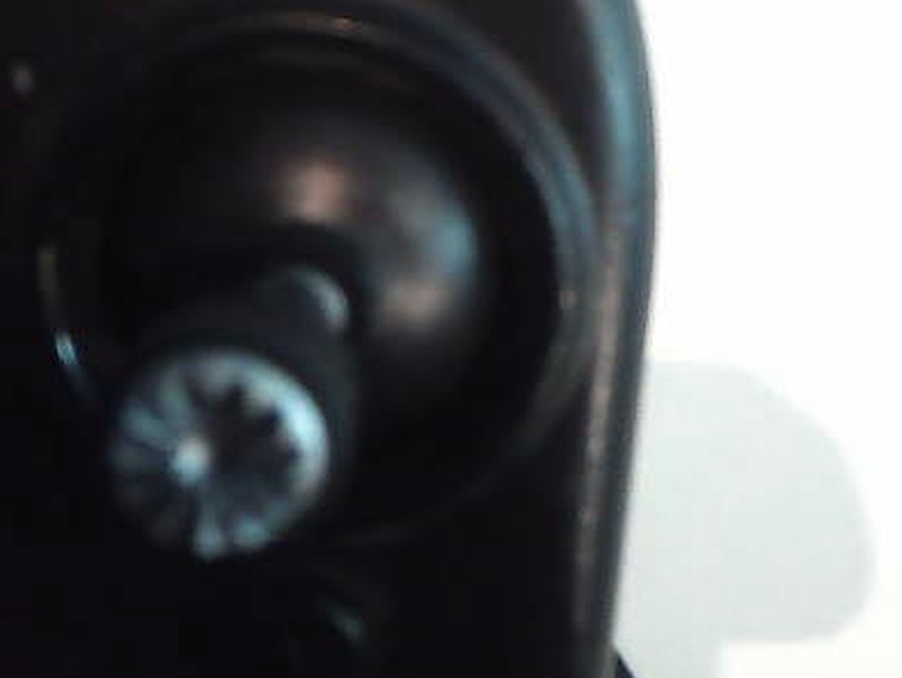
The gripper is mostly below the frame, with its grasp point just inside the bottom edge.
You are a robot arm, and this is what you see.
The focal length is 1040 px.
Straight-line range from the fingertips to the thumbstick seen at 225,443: two inches.
